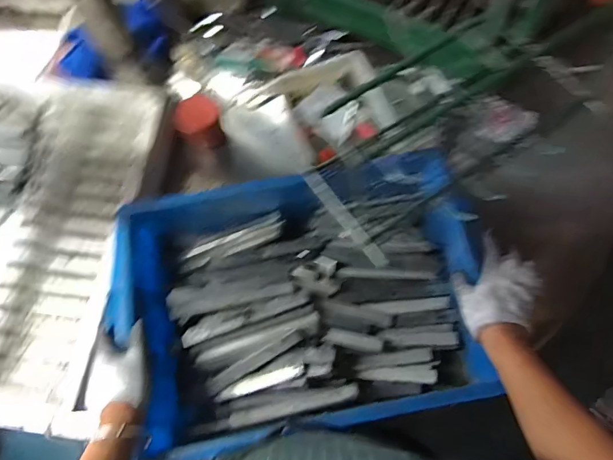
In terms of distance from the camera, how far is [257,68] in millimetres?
923

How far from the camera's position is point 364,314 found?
660 mm

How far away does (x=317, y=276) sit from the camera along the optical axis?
691 millimetres

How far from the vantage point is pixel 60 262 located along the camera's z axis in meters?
0.733

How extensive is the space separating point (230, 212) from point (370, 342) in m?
0.318

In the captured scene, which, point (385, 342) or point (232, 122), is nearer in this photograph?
point (385, 342)

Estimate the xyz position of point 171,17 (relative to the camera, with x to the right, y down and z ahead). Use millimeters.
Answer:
(-275, -434, 938)

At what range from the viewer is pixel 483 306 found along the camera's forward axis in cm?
52.8

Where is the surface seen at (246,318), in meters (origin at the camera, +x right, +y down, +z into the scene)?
(-0.087, 0.131, 0.661)

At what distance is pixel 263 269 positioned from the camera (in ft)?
2.317

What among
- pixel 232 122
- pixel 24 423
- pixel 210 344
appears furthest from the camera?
pixel 232 122

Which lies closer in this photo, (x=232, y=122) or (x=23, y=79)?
(x=232, y=122)

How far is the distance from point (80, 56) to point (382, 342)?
0.705m

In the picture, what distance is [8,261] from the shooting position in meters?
0.718

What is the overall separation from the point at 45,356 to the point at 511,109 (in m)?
0.851

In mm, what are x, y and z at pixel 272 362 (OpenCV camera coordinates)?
(-48, 188, 633)

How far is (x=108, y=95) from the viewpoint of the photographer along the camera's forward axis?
826 mm

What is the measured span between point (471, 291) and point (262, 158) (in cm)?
49.8

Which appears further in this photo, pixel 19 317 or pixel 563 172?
pixel 563 172

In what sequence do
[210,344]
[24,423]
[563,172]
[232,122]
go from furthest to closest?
1. [563,172]
2. [232,122]
3. [24,423]
4. [210,344]

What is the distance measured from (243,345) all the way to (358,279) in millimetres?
199

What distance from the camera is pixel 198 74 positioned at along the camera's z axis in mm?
968

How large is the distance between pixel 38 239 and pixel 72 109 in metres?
0.239
